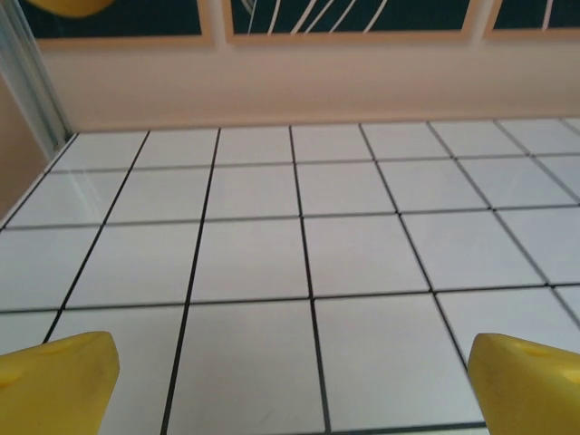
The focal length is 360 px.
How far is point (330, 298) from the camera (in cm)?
28.9
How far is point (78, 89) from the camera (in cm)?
50.8
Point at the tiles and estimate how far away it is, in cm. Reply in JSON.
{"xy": [353, 255], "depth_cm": 32.4}
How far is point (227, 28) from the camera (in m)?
0.468
